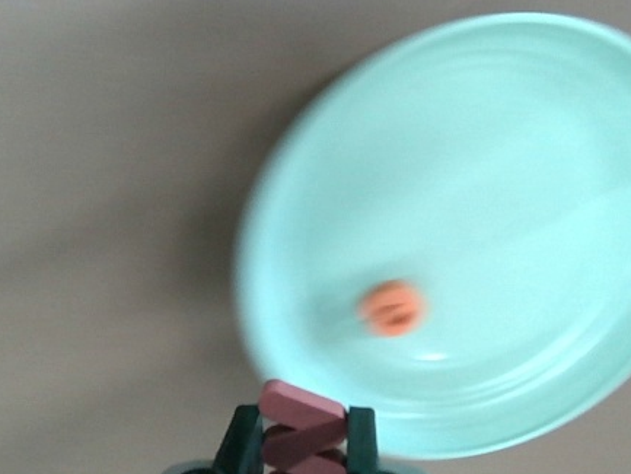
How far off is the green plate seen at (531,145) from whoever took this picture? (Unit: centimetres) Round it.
23
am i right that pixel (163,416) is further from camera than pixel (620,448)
No.
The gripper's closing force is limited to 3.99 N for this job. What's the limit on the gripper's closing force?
3.99 N
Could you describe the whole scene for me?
A pale turquoise plate rests on a plain greyish-brown surface, with a small, rounded orange item on it. At the bottom edge, dark gripper parts with reddish-pink pads reach into view. The picture is a little blurry.
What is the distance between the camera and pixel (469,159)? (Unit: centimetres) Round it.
23
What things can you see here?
A plate, a small orange object, gripper fingers
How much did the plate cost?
I can't tell the plate's price from a photo.
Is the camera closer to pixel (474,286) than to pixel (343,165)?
No.
